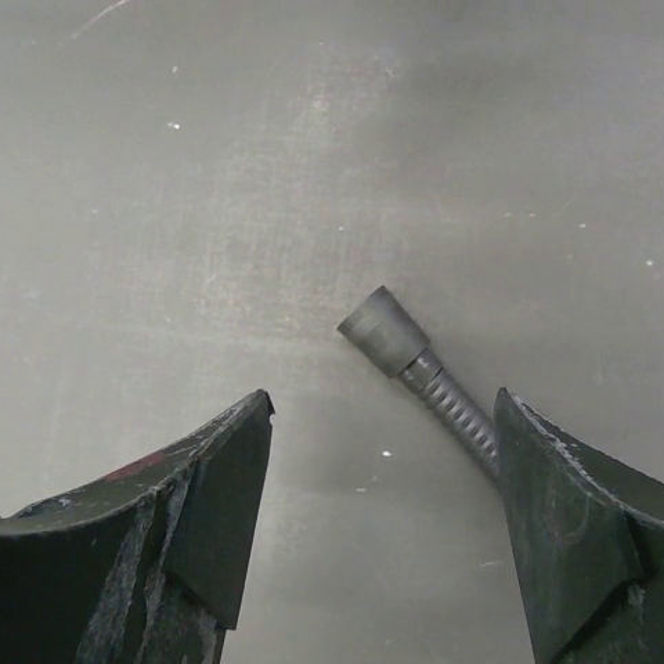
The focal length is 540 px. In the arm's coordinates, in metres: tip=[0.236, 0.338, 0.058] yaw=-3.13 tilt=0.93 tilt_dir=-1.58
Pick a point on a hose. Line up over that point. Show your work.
Hose: pixel (439, 389)
Going straight down, the gripper lands at: (381, 400)
Gap right in the image ≈ 0.020 m
Gap up in the image ≈ 0.005 m
Image right, in the arm's axes = (cos(yaw), sin(yaw)) = (cos(-3.13), sin(-3.13)) = (-1.000, -0.012)
Image up, in the arm's axes = (-sin(yaw), cos(yaw)) = (0.012, -1.000)
Move = gap right × image right + gap up × image up = 0.020 × (-1.000, -0.012) + 0.005 × (0.012, -1.000) = (-0.020, -0.005) m
Target = tip + move = (0.236, 0.338) + (-0.020, -0.005) = (0.216, 0.333) m
Distance to move = √((-0.020)² + (-0.005)²) = 0.021 m
Lined up before moving (within 0.02 m)? 0.021 ≥ 0.02, so no
